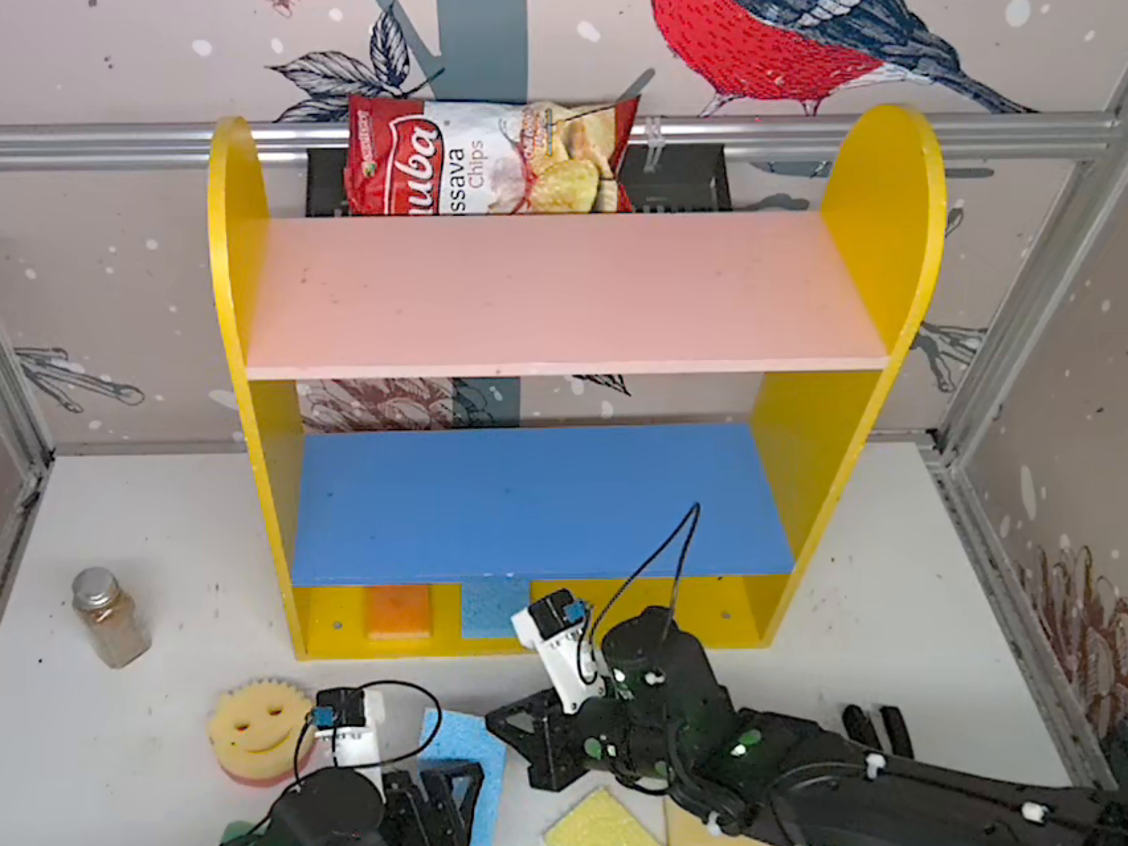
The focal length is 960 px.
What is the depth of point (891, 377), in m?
0.743
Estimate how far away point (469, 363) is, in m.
0.726
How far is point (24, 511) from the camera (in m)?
1.238
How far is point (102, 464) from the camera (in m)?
1.243
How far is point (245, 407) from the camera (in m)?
0.747
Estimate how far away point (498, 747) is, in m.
0.827
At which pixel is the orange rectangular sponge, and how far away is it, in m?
(396, 613), 1.045 m
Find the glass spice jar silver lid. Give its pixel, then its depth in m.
(118, 628), 0.983 m
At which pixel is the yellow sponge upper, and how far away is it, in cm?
(605, 844), 88.8 cm
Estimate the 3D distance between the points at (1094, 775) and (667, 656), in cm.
65.1
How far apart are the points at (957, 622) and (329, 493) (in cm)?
70.2
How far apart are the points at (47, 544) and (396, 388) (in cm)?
46.4
